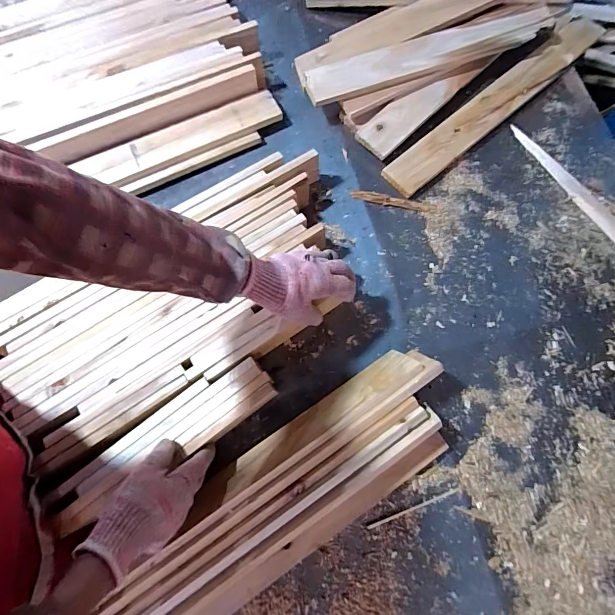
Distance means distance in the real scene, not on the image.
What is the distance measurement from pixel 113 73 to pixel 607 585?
3.558ft

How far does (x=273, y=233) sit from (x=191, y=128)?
266 millimetres

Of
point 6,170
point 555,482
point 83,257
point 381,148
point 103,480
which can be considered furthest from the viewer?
point 381,148

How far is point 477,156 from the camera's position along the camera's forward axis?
66.0 cm

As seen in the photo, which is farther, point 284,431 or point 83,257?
point 284,431

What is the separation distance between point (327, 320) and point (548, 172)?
47.9 centimetres

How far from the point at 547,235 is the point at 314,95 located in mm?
466

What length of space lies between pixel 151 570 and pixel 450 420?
17.51 inches

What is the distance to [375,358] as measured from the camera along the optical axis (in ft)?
1.834

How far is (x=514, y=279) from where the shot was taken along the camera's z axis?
601 mm

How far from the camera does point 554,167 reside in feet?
2.140

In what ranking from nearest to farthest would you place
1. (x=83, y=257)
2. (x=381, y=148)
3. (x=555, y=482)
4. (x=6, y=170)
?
1. (x=6, y=170)
2. (x=83, y=257)
3. (x=555, y=482)
4. (x=381, y=148)

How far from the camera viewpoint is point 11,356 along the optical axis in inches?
19.75

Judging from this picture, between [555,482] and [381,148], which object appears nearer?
[555,482]

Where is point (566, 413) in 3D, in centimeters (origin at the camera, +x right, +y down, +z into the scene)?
(39.0, 16.0, 54.8)

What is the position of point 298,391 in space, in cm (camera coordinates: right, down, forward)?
(-1.3, 12.8, 55.0)

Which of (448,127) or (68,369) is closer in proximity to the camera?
(68,369)

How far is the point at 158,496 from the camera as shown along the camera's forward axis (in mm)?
389

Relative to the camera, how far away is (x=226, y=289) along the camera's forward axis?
1.311ft

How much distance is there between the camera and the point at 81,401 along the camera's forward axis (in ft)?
1.592

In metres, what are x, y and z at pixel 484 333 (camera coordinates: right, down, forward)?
(0.279, 0.041, 0.576)

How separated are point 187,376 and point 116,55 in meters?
0.583

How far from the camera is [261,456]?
0.500 metres
